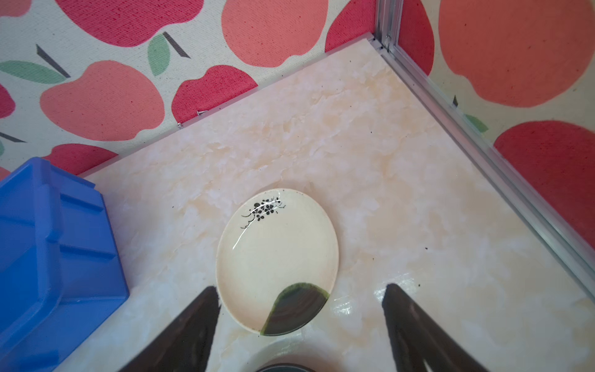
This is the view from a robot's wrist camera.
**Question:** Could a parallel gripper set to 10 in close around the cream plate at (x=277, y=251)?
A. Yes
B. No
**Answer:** A

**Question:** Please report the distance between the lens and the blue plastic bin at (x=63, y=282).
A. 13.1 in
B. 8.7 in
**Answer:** B

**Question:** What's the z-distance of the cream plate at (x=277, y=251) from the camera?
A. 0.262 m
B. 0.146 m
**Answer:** A

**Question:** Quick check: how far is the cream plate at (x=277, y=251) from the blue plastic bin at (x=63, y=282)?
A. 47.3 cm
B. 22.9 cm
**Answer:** B

